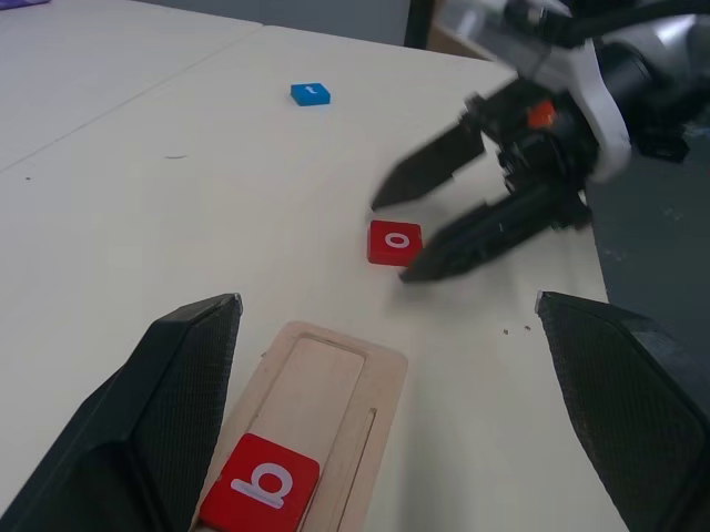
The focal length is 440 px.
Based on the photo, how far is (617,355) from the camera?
0.07 m

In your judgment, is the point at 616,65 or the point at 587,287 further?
the point at 587,287

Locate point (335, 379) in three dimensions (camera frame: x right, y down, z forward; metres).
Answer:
(-0.009, 0.047, 0.185)

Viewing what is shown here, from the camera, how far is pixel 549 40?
0.18m

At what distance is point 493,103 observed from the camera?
8.96 inches

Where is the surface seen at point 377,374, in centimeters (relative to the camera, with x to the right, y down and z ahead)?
(0.9, 4.6, 19.0)

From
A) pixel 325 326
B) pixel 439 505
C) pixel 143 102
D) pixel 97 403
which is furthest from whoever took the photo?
pixel 143 102

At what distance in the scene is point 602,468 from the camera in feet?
0.25

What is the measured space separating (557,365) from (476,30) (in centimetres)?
16.3

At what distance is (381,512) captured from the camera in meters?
0.15

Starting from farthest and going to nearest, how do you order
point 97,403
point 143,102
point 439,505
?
point 143,102 → point 439,505 → point 97,403

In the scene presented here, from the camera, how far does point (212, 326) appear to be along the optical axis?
84 mm

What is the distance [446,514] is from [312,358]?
0.263 feet

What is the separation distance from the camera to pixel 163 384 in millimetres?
64

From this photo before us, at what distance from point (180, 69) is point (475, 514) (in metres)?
0.48

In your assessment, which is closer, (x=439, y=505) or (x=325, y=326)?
(x=439, y=505)

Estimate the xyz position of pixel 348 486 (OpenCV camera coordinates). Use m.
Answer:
(-0.003, 0.076, 0.150)

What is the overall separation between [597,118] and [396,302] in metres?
0.12

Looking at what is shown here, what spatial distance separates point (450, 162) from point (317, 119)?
16.8 cm

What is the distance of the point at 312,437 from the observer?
0.533 ft

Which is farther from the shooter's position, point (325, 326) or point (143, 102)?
point (143, 102)

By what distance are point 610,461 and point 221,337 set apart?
3.00 inches

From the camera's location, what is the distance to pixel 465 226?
0.685 ft
